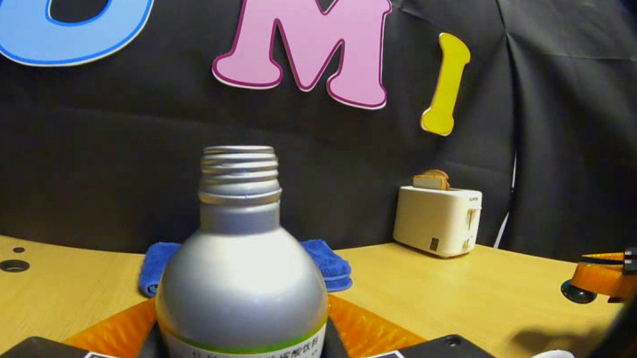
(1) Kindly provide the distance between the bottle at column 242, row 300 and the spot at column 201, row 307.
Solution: 1.2 cm
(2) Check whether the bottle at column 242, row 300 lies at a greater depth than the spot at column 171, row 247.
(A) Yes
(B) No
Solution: (B)
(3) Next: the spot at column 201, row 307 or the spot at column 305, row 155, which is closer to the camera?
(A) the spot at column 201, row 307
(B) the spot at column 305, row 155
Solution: (A)
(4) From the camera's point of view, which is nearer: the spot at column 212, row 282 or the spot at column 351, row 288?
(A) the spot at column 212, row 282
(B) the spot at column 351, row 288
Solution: (A)
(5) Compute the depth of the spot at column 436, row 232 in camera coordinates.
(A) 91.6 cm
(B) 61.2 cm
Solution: (B)
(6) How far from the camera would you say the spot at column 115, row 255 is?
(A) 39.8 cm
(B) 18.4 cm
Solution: (A)
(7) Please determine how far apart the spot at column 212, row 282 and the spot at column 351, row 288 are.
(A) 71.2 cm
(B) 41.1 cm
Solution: (B)
